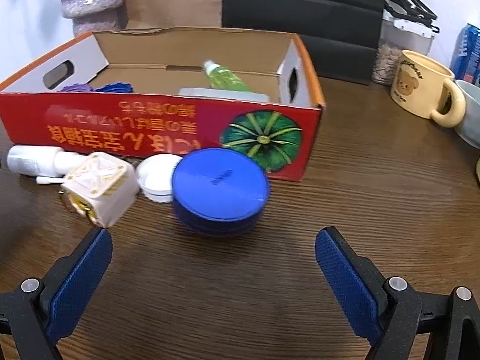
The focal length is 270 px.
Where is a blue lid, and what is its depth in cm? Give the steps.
Pixel: (217, 184)
Opposite edges: (172, 178), (268, 191)
Size in the image = √((268 − 172)² + (191 − 178)²) = 97 px
Real size ≈ 6.3 cm
Depth = focal length × real size ÷ size in the image = 270 × 6.3 ÷ 97 = 17.5 cm
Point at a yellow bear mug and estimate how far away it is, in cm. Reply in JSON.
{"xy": [423, 87], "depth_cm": 28.6}
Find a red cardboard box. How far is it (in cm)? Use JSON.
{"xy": [151, 121], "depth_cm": 19.7}
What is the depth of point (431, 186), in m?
0.20
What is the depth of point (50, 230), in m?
0.17
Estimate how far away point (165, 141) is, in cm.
20.8
